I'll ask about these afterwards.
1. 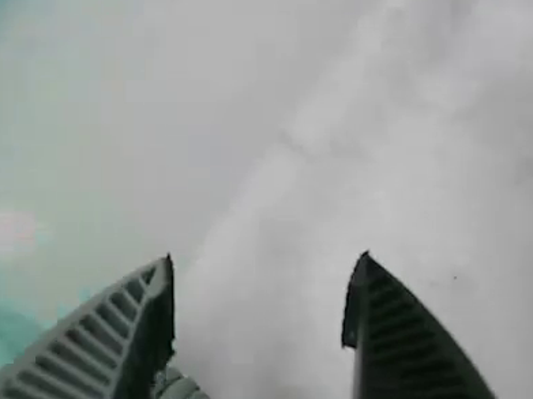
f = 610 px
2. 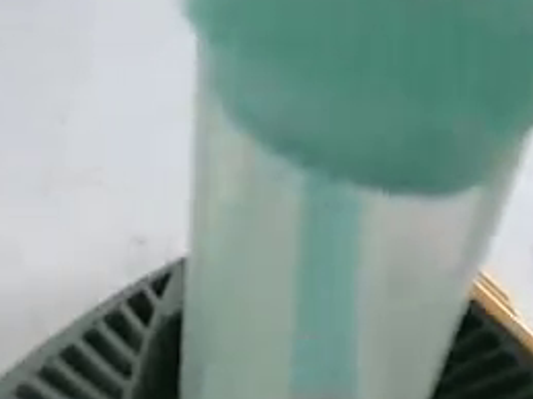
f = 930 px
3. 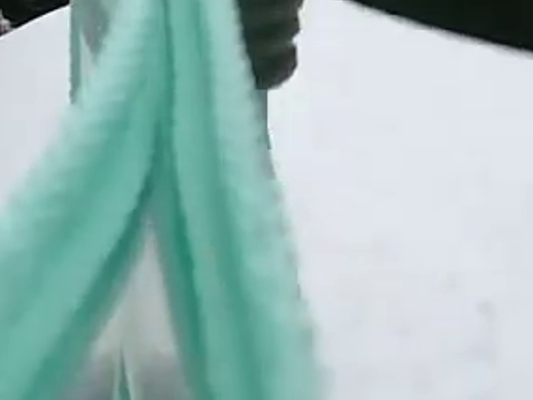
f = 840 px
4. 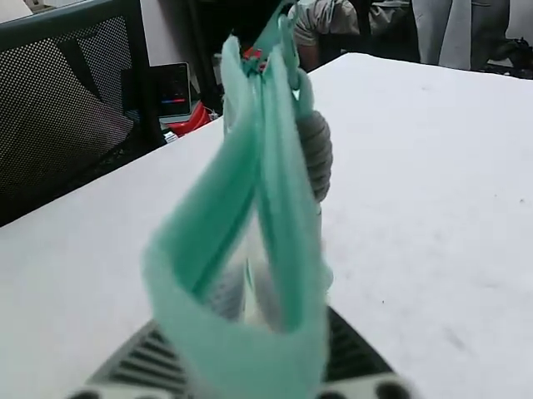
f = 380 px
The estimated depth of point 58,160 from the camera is 64.5 centimetres.
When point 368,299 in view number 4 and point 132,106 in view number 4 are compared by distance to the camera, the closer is point 368,299 in view number 4.
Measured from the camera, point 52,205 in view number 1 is 19.6 centimetres away.
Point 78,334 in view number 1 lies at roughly 9.8 centimetres from the camera.
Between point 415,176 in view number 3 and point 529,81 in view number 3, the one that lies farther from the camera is point 529,81 in view number 3.
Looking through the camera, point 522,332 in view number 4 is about 24.2 centimetres away.
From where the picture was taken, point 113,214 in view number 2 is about 33.8 centimetres away.
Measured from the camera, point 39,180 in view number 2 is 35.0 centimetres away.
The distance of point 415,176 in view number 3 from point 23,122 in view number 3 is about 22.7 centimetres.
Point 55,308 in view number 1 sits 19.7 centimetres from the camera.
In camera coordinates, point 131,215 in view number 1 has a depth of 18.6 centimetres.
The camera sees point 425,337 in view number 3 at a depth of 34.2 centimetres.
